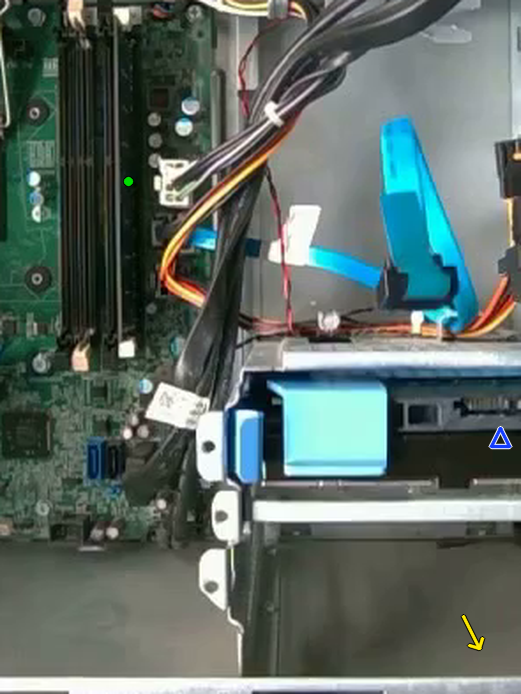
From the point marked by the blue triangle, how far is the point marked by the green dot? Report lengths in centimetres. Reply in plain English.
~18.6 cm
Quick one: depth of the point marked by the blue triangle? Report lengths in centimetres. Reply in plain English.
Roughly 18.1 cm from the viewpoint.
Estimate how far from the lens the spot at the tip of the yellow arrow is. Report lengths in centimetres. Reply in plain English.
Its depth is about 23.0 cm.
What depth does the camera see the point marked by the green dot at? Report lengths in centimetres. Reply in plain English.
29.1 cm or so.
